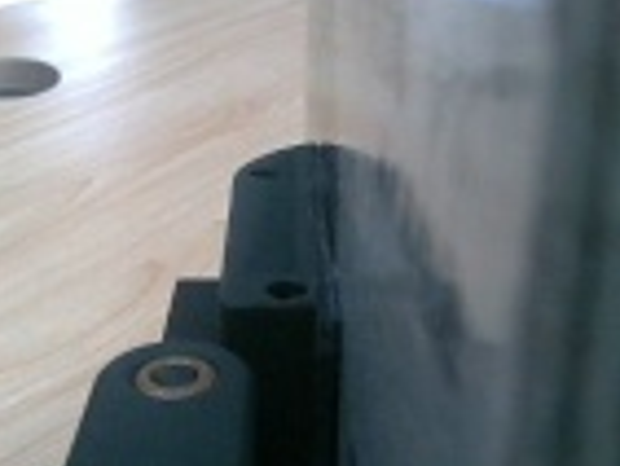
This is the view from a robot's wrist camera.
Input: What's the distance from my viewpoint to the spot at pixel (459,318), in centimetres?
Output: 5.5
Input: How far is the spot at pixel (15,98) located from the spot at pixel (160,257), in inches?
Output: 5.9
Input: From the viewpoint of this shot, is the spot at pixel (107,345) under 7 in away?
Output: No.
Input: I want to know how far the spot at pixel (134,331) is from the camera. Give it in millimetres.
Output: 313
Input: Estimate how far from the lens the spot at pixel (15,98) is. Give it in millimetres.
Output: 450
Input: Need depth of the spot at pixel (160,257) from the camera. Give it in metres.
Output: 0.350
